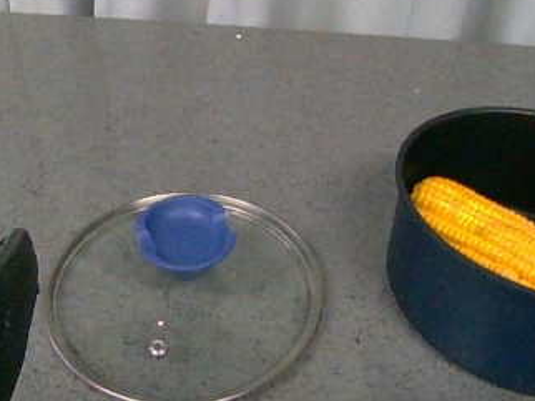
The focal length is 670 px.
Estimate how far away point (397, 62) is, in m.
0.678
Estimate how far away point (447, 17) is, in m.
0.718
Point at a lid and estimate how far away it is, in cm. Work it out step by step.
Pixel: (157, 340)
Edges: (49, 301), (321, 301)
Size in pixels = 321 − 49 = 272 px
True size ≈ 16.5 cm
Depth = focal length × true size ÷ size in pixels = 670 × 16.5 ÷ 272 = 40.6 cm
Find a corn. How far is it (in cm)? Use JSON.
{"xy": [485, 232], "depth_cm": 38.6}
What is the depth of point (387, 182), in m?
0.510
